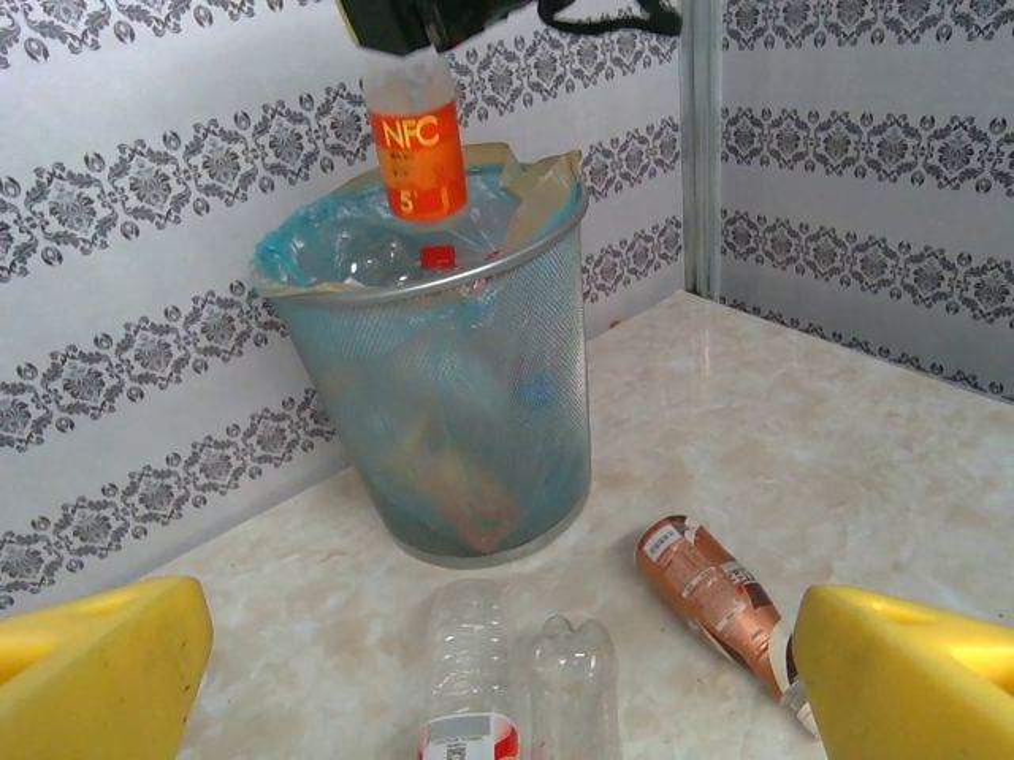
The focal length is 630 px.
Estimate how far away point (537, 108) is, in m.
0.69
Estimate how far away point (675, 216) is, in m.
0.87
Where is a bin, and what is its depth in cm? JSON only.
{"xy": [460, 428], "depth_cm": 44.6}
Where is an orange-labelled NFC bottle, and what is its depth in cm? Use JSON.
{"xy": [417, 151], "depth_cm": 39.1}
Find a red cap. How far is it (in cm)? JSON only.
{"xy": [431, 254], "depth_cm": 53.0}
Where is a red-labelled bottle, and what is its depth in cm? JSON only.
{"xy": [471, 673], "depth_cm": 46.2}
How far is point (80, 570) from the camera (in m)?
0.59
